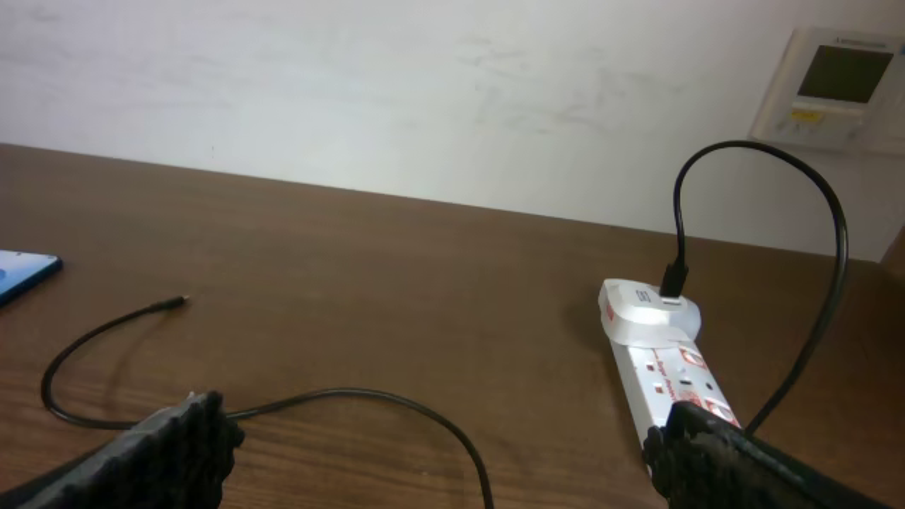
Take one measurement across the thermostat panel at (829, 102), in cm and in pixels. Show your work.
Real size ~ 13.5 cm
Edges: (827, 149), (834, 30)
Size in pixels = sqrt((834 - 827)**2 + (149 - 30)**2) = 119 px
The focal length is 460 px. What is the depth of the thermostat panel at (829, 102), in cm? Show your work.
Depth = focal length * real size / size in pixels = 460 * 13.5 / 119 = 52.2 cm
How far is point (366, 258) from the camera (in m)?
0.48
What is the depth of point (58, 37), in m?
0.57
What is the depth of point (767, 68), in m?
0.53
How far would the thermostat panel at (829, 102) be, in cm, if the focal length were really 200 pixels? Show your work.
Depth = focal length * real size / size in pixels = 200 * 13.5 / 119 = 22.7 cm
